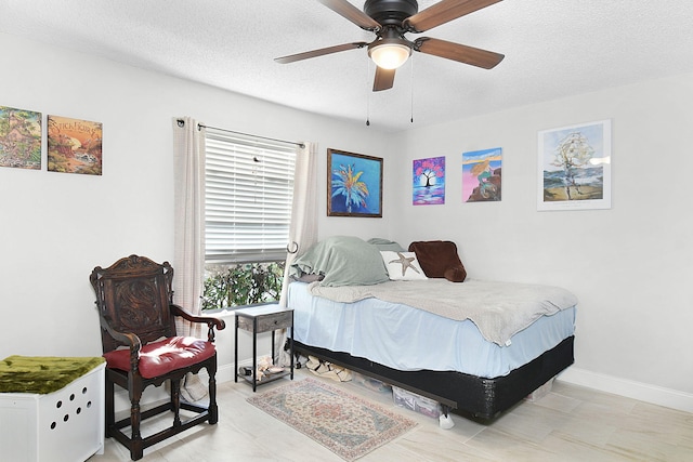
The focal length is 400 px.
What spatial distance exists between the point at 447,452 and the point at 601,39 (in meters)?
2.68

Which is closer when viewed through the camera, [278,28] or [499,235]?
[278,28]

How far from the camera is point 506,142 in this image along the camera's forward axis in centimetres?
400

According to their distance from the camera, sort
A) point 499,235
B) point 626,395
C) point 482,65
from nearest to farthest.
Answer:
point 482,65, point 626,395, point 499,235

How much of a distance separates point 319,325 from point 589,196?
2.57 meters

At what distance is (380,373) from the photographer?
308 centimetres

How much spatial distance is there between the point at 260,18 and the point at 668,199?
3.22m

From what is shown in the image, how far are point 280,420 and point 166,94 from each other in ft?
8.52

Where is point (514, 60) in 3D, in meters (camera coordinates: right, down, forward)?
(1.16, -1.18, 2.78)

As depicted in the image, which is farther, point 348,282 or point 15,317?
point 348,282

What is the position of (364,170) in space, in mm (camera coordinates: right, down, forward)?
(209, -709, 4719)

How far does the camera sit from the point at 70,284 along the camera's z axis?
8.85 ft

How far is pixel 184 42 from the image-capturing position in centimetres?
258

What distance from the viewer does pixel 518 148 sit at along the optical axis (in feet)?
12.9

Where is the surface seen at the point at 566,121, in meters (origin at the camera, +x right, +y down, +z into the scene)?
(1.97, -0.98, 3.60)

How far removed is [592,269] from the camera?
345 centimetres

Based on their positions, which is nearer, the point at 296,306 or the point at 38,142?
the point at 38,142

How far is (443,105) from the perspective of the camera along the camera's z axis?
152 inches

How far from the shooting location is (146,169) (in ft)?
10.1

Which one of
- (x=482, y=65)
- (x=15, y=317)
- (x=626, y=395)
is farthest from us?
(x=626, y=395)

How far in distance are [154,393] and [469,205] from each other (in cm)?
338

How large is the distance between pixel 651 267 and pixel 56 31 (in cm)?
446

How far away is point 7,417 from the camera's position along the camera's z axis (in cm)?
192
